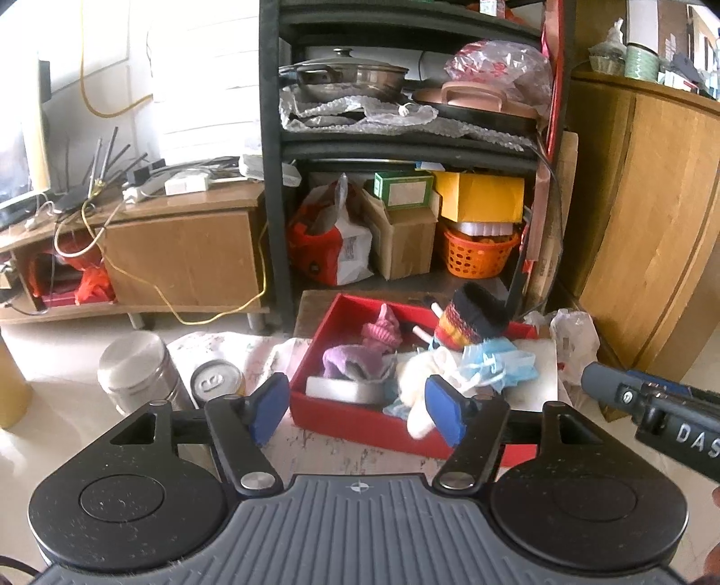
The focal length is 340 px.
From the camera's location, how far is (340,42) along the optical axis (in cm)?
69.4

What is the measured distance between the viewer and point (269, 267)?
2.394 ft

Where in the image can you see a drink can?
[216, 383]

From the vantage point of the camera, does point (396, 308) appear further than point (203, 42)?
No

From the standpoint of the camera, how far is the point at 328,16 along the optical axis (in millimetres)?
406

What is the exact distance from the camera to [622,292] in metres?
0.614

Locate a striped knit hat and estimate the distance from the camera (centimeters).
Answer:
(468, 322), 32.0 centimeters

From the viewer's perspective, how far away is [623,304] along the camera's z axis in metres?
0.612

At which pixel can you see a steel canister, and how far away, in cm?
[135,368], 19.6 cm

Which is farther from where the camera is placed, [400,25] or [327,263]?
[327,263]

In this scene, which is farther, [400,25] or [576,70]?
[576,70]

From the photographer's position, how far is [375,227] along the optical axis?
784 mm

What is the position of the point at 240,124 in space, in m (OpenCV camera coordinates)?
(-0.322, -0.485, 0.780)

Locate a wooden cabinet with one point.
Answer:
(652,225)

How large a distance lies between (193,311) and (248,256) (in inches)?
8.81

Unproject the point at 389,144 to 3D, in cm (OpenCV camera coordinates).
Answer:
(5.4, -28.6, 55.8)

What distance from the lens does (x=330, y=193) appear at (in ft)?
2.641

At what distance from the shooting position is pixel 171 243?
64.3 cm

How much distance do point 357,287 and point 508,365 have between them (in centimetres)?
54.7

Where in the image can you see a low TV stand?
(179, 253)

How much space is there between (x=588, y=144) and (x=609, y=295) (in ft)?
1.357

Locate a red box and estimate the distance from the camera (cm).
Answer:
(360, 427), 33.0 cm

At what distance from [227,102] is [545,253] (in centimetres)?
89.9
